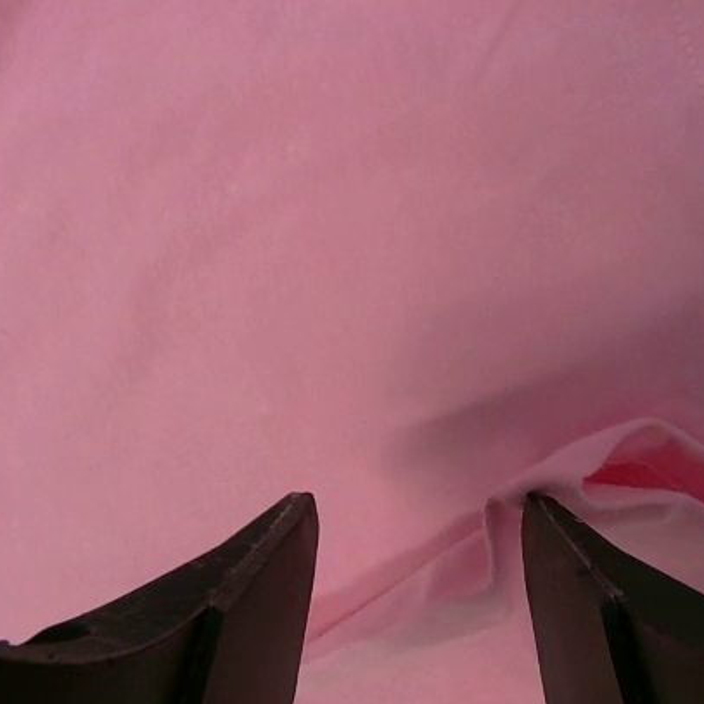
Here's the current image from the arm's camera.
Input: Looking at this photo, what's the depth of the pink cloth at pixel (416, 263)?
A. 176mm B. 94mm
Output: A
